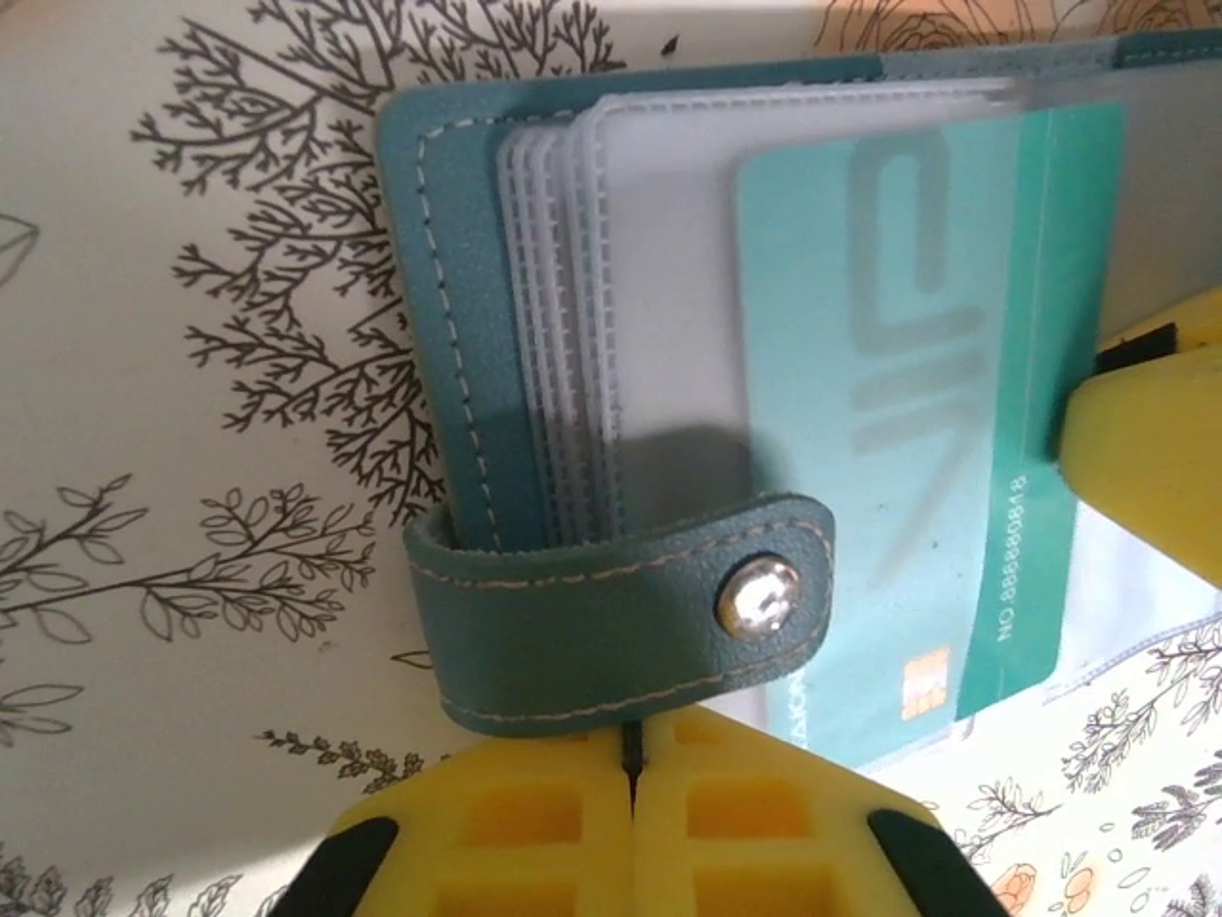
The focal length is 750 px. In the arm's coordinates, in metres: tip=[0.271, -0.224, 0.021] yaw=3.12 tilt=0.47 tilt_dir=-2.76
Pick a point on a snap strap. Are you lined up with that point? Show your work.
Snap strap: pixel (579, 639)
Spot straight below the gripper: (607, 700)
Gap right in the picture ~ -0.011 m
Gap up in the picture ~ 0.022 m
Picture right, in the arm's axes = (cos(yaw), sin(yaw)) = (cos(3.12), sin(3.12)) = (-1.000, 0.022)
Picture up, in the arm's axes = (-sin(yaw), cos(yaw)) = (-0.022, -1.000)
Move = gap right * picture right + gap up * picture up = -0.011 * (-1.000, 0.022) + 0.022 * (-0.022, -1.000) = (0.011, -0.022) m
New position = tip + move = (0.271, -0.224) + (0.011, -0.022) = (0.282, -0.246) m
Distance to move = sqrt(0.011**2 + (-0.022)**2) = 0.025 m
Lined up (within 0.02 m)? 0.025 >= 0.02, so no
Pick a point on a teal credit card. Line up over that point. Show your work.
Teal credit card: pixel (923, 268)
Spot straight below the gripper: (607, 700)
Gap right in the picture ~ 0.036 m
Gap up in the picture ~ 0.056 m
Picture right, in the arm's axes = (cos(yaw), sin(yaw)) = (cos(3.12), sin(3.12)) = (-1.000, 0.022)
Picture up, in the arm's axes = (-sin(yaw), cos(yaw)) = (-0.022, -1.000)
Move = gap right * picture right + gap up * picture up = 0.036 * (-1.000, 0.022) + 0.056 * (-0.022, -1.000) = (-0.037, -0.055) m
New position = tip + move = (0.271, -0.224) + (-0.037, -0.055) = (0.234, -0.279) m
Distance to move = sqrt((-0.037)**2 + (-0.055)**2) = 0.066 m
Lined up already (within 0.02 m)? 0.066 >= 0.02, so no
